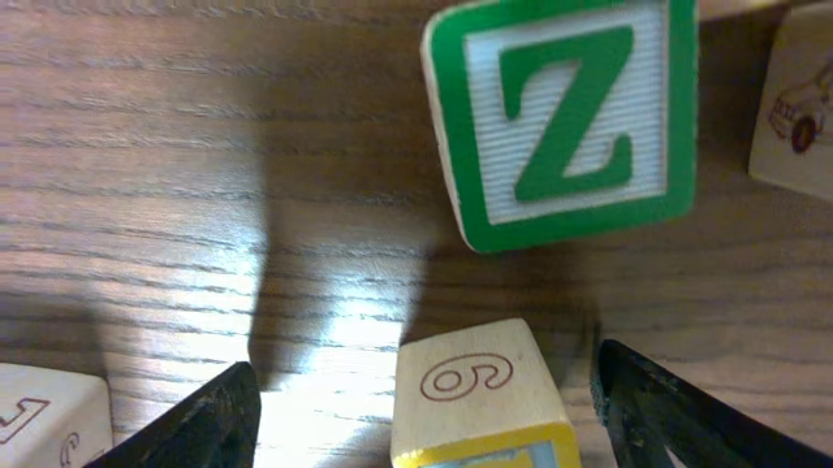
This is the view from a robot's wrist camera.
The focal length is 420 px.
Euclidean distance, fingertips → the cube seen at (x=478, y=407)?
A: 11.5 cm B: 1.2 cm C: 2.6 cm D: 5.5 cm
C

